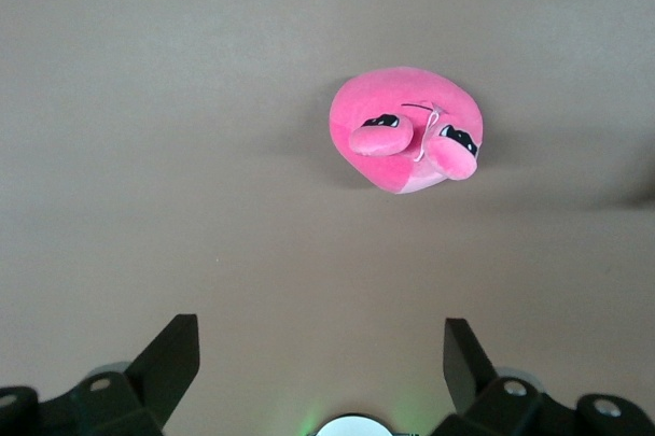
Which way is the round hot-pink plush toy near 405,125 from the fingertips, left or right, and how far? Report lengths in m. 0.065m to the right, roughly.
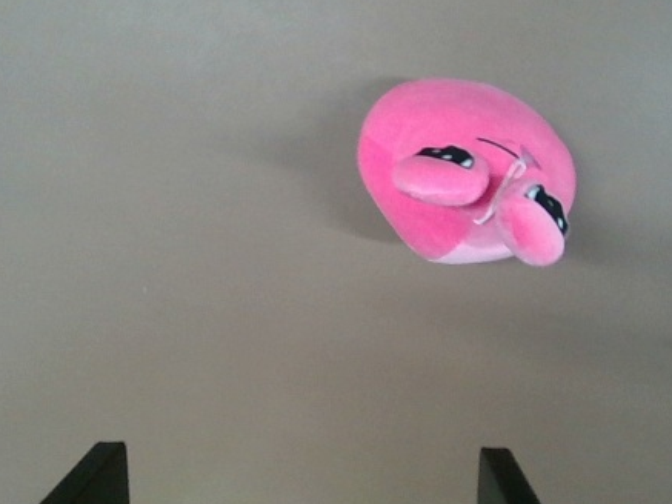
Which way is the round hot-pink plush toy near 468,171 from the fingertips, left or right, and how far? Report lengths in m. 0.091m to the right, roughly.
